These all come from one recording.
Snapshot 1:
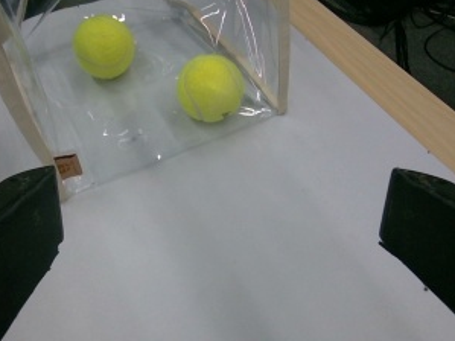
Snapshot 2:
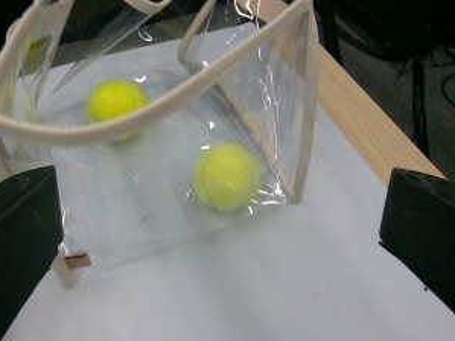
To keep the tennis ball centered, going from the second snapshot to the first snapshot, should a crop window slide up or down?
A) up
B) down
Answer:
A
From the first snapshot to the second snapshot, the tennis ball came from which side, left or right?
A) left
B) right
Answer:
A
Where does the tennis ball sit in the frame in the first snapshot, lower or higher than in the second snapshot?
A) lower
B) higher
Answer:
B
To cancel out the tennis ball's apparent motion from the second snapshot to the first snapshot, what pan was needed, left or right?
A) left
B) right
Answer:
A
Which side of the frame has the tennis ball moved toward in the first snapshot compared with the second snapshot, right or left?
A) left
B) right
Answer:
A
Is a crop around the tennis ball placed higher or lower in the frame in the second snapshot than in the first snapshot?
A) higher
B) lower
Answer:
B
